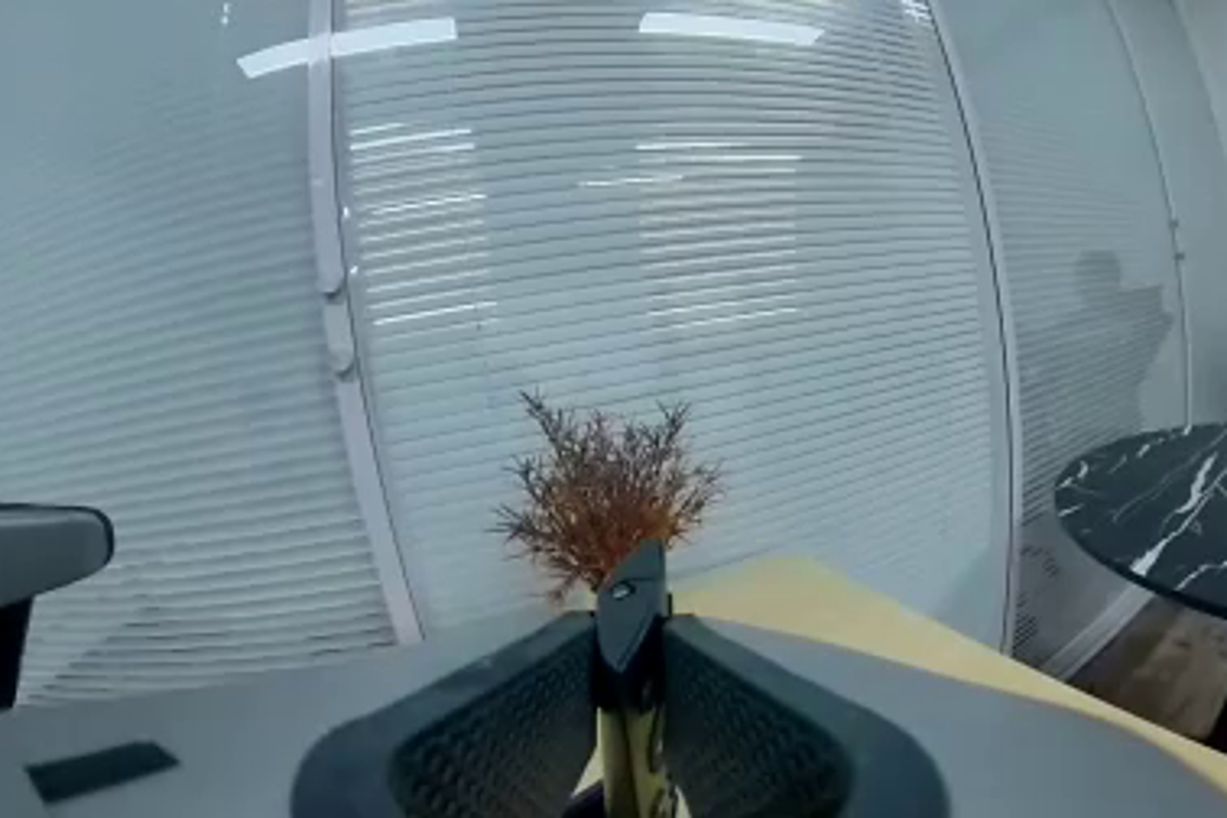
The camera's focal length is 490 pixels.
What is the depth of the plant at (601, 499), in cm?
50.1
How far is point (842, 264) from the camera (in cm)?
73.3
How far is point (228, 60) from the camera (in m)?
0.498
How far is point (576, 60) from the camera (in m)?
0.626
